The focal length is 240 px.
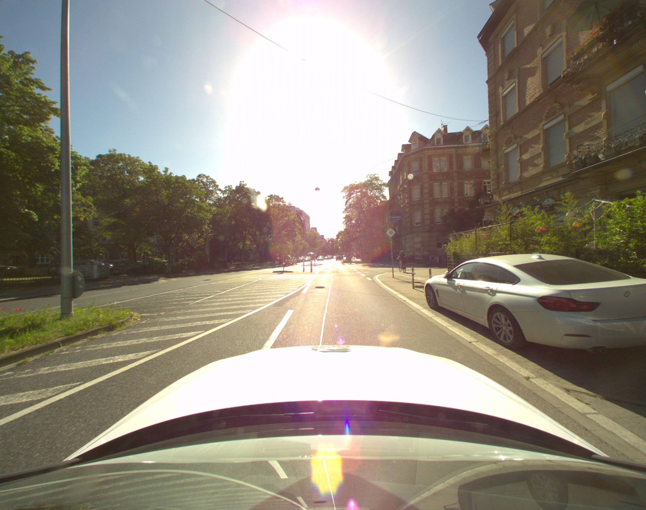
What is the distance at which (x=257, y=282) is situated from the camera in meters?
14.0

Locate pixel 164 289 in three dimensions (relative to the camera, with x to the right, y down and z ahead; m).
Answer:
(-8.34, 1.80, 12.37)

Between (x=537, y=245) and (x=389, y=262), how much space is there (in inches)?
1114

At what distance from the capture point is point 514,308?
144 inches

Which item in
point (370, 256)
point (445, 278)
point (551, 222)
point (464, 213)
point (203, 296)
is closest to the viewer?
point (445, 278)

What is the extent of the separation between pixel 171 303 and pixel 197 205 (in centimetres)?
2136

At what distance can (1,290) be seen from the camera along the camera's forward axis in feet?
44.4

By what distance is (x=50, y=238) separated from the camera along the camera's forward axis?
15944 mm

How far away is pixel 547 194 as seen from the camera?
11.9 metres

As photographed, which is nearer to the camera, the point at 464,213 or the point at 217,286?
the point at 217,286

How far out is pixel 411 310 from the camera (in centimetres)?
648

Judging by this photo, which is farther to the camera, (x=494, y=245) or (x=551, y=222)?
(x=494, y=245)

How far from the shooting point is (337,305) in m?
7.26

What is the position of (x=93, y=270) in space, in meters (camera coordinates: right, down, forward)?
(-17.15, 1.20, 17.69)

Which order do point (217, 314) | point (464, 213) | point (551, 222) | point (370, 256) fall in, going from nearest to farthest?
point (217, 314), point (551, 222), point (464, 213), point (370, 256)

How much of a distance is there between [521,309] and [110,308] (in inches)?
313

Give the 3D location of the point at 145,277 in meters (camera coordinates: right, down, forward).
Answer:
(-16.03, 2.09, 21.32)

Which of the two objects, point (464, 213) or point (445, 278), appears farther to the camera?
point (464, 213)

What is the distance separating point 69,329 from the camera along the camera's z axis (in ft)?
14.7

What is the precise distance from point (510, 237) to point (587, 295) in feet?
27.9

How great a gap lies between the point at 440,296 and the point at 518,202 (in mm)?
11769

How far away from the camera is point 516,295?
3.69 meters

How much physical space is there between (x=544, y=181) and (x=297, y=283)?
13.5m
